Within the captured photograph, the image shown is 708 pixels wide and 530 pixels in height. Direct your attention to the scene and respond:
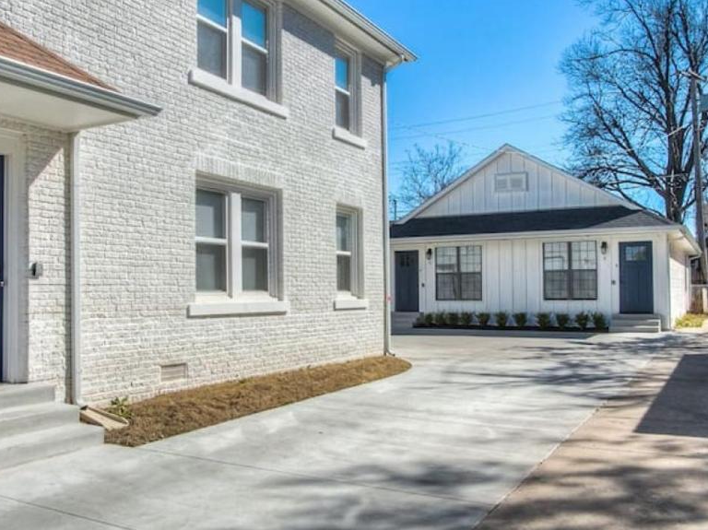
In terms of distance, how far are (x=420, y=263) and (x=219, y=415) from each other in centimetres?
1709

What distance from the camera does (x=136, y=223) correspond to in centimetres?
761

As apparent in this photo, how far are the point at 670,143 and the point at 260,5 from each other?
1305 inches

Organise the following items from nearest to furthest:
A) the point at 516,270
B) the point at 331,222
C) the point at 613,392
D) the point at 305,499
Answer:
1. the point at 305,499
2. the point at 613,392
3. the point at 331,222
4. the point at 516,270

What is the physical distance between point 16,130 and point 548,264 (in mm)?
18474

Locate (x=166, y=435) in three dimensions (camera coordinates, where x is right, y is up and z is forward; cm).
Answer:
(-181, -164, 657)

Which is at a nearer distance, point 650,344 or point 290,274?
point 290,274

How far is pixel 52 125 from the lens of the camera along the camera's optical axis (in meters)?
6.63

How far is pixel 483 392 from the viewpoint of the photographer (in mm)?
9610

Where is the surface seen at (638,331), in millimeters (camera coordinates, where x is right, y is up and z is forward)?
(8135, -1910, 20578)

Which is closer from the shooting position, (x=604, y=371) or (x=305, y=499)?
(x=305, y=499)

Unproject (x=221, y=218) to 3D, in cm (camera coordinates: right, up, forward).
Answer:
(-179, 62, 929)

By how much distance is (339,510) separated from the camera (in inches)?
179

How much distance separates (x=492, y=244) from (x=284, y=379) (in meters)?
14.5

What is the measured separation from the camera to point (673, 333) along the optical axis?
20.2 metres

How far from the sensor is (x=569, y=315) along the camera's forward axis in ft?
71.0

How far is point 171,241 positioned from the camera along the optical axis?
810 cm

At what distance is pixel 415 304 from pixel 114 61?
17.6 m

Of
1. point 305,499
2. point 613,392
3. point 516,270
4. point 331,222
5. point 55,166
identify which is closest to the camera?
point 305,499

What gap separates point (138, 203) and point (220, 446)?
118 inches

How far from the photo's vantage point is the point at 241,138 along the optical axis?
937 cm

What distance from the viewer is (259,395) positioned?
8.44 m

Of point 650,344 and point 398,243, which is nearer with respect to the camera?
point 650,344
